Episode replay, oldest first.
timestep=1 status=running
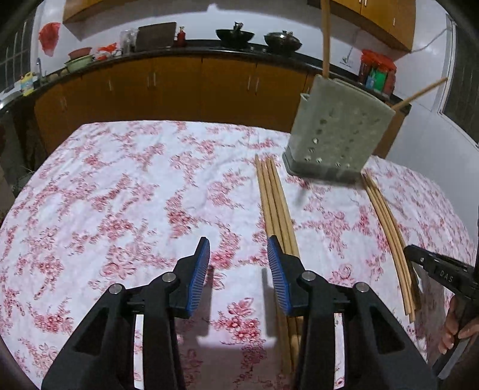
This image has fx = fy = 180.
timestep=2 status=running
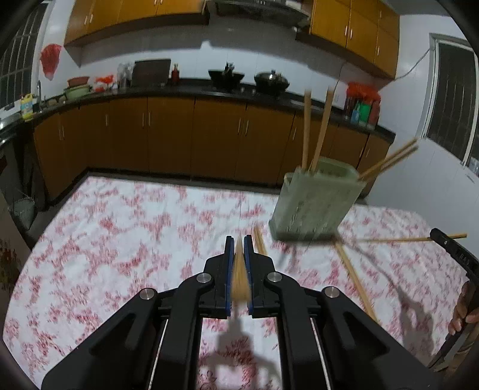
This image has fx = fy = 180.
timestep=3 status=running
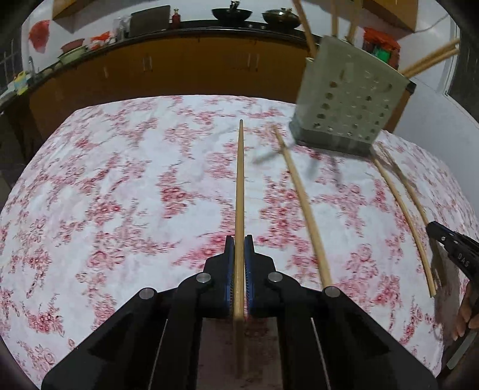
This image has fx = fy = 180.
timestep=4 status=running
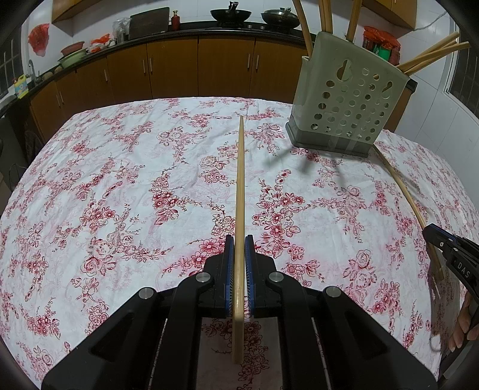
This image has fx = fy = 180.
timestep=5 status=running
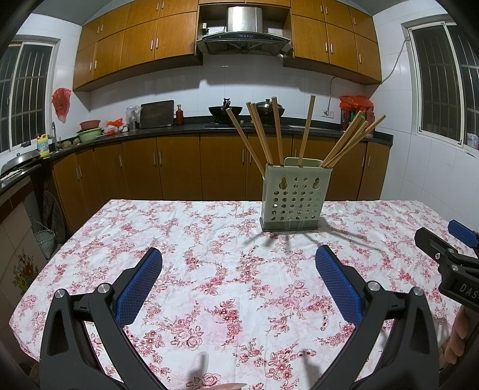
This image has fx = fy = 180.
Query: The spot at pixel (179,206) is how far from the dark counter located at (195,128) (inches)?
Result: 47.1 in.
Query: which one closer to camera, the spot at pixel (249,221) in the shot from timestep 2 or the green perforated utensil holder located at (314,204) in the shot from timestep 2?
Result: The green perforated utensil holder located at (314,204) in the shot from timestep 2.
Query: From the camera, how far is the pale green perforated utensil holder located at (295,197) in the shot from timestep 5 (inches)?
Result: 13.9 in.
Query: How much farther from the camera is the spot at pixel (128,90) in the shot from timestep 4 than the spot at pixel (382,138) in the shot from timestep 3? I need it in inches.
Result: 32.4 in.
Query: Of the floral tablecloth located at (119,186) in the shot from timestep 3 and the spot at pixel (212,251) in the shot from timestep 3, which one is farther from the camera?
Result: The floral tablecloth located at (119,186) in the shot from timestep 3.
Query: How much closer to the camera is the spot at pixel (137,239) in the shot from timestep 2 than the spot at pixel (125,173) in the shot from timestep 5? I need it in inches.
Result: 49.2 in.
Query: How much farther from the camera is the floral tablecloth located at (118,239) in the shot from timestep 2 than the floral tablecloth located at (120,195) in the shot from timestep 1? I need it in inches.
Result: 2.8 in.
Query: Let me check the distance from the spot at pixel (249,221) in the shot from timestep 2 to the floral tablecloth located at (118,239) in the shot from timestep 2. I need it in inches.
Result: 9.7 in.
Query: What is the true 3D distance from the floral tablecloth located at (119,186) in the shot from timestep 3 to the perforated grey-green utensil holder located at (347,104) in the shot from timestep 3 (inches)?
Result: 10.5 in.
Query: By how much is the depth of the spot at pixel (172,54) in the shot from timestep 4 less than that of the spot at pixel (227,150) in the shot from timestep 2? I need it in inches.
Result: 19.3 in.
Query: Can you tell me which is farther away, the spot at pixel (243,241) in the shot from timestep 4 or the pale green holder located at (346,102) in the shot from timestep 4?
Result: The pale green holder located at (346,102) in the shot from timestep 4.
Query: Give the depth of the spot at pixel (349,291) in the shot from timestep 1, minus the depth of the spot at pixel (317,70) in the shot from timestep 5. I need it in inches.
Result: -61.1 in.
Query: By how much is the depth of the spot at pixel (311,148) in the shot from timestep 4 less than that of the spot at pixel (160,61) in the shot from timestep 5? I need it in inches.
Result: 44.7 in.
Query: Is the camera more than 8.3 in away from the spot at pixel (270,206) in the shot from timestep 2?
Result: Yes.
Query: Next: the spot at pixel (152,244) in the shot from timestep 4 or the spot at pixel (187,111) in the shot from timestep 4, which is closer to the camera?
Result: The spot at pixel (152,244) in the shot from timestep 4.
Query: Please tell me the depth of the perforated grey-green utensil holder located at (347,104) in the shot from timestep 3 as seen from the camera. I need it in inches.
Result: 6.8 in.
